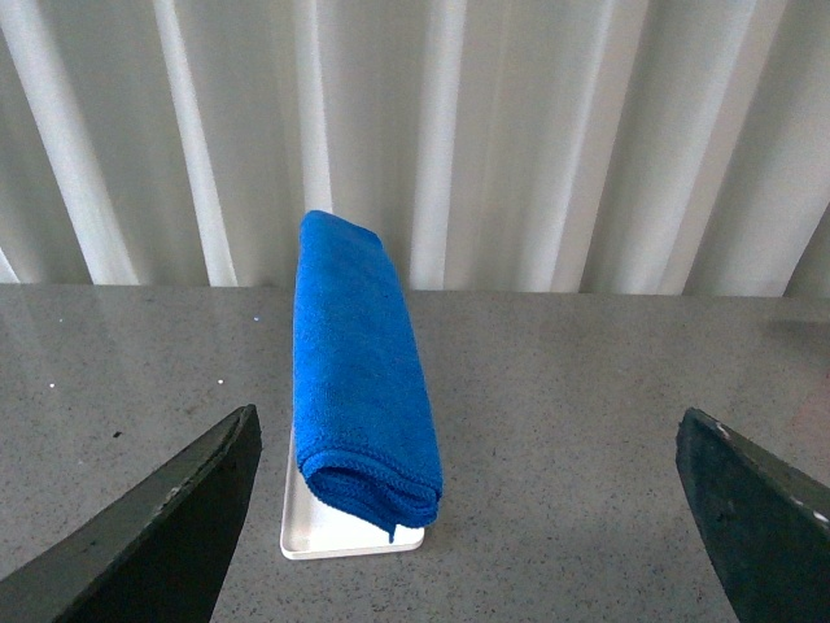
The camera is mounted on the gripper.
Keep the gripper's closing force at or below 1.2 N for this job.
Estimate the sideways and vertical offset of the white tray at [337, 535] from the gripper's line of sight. 66mm to the left / 262mm down
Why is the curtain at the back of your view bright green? The curtain isn't green; it is a pale grey or off-white.
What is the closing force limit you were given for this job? 1.2 N
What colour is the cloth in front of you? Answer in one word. Blue
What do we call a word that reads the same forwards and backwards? A word that reads the same in both directions is called a palindrome.
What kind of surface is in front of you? It is a flat, dark grey surface with small specks, with a pale curtain behind it.
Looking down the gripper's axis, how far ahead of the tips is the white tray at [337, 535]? 175mm
